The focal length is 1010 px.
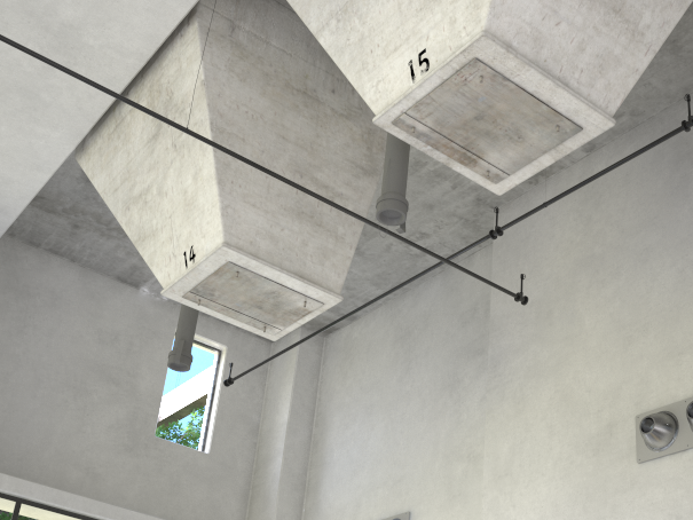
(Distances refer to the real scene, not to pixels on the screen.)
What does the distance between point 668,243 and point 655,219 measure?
0.37 meters

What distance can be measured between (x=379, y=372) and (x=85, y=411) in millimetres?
3992

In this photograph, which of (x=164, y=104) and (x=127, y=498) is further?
(x=127, y=498)

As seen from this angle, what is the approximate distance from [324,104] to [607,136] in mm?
3235

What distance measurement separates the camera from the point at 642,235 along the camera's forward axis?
32.4 feet

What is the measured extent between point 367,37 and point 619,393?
4233 mm

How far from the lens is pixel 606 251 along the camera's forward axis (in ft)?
33.5

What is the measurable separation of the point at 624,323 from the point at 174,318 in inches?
291

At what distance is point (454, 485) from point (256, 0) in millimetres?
5686

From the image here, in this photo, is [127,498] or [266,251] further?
[127,498]

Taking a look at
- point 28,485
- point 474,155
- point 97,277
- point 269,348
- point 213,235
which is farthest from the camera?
point 269,348

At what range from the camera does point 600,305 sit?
32.7ft

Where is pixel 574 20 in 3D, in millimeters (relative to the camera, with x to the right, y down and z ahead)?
(1427, -1489, 6444)

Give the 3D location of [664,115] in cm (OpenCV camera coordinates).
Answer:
(323, -146, 1033)

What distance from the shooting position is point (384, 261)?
13.4 m

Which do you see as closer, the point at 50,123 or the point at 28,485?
the point at 50,123

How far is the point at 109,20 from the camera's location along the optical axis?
358 inches

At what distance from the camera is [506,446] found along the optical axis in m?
10.3

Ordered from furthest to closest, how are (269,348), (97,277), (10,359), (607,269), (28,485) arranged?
(269,348)
(97,277)
(10,359)
(28,485)
(607,269)

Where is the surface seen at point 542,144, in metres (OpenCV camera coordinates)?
(1.33, -0.78, 6.94)

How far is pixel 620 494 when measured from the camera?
8.74m

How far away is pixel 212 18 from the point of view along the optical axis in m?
9.13

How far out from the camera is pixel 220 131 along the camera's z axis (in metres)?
8.69
